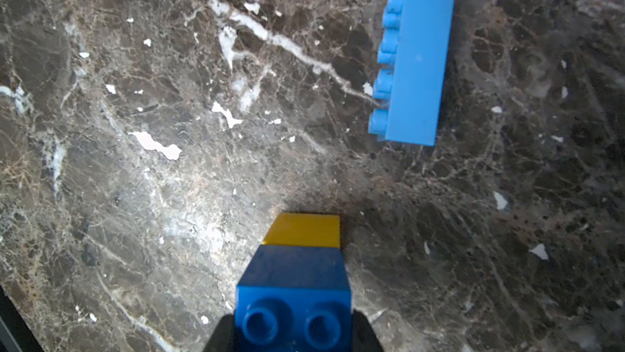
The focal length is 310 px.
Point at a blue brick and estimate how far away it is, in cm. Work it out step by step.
Location: (417, 16)
Opposite edges: (378, 52), (446, 61)
Span in the image = sqrt((446 - 378)^2 + (61 - 52)^2) = 69 px
Physical span ≈ 2.7 cm
Distance = focal length * physical span / span in the image = 310 * 2.7 / 69 = 12.1 cm
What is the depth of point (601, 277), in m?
0.142
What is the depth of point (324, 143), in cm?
16.2
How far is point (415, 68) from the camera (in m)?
0.124
